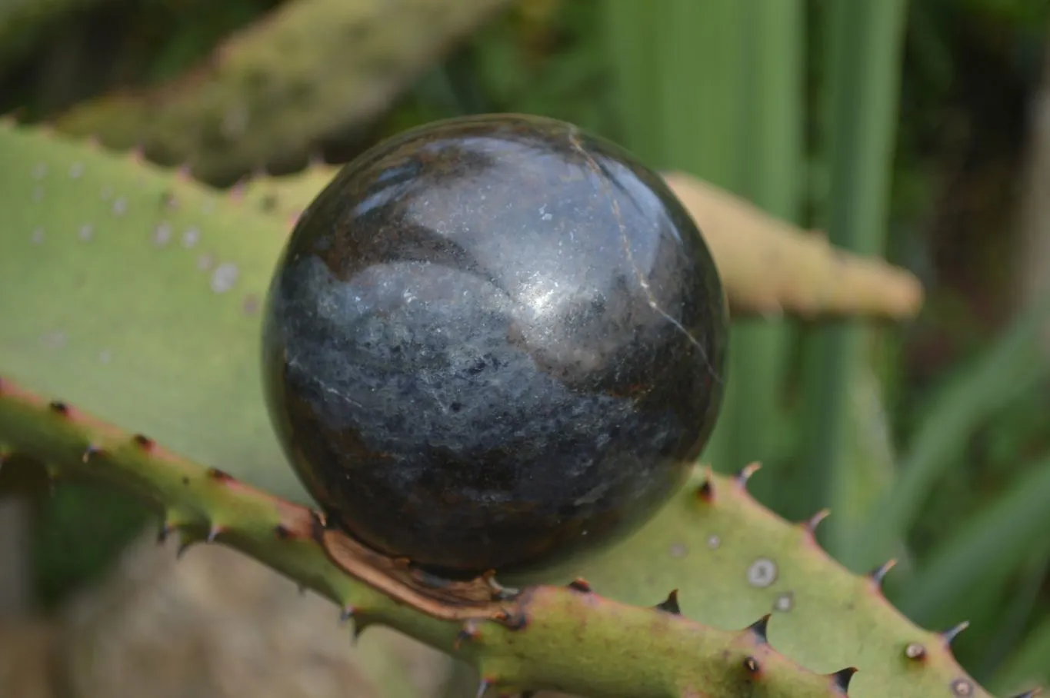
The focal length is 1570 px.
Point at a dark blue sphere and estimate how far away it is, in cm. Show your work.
Pixel: (494, 344)
Edge pixels: (289, 458), (698, 231)
Span in the image = sqrt((698 - 289)^2 + (458 - 231)^2) = 468 px
Real span: about 5.5 cm
Distance = focal length * real span / span in the image = 1570 * 5.5 / 468 = 18.5 cm
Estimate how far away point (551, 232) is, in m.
0.18
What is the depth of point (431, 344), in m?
0.18
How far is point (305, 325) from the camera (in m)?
0.19
